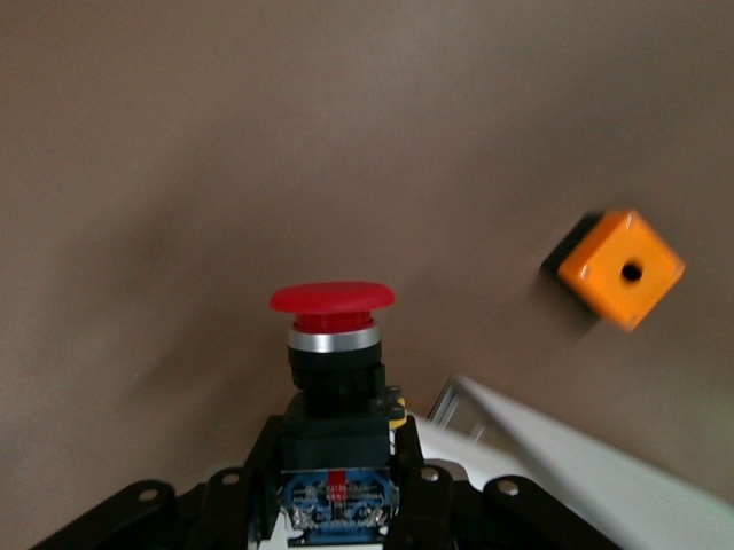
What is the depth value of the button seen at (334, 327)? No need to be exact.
About 14 centimeters
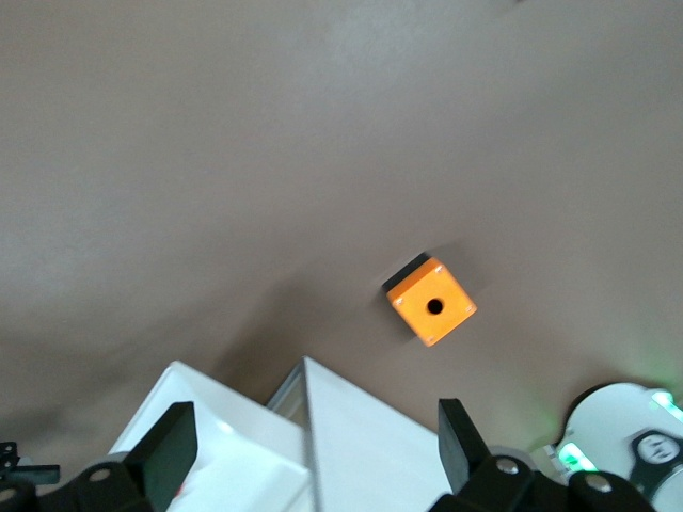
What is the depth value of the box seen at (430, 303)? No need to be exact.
About 49 centimeters
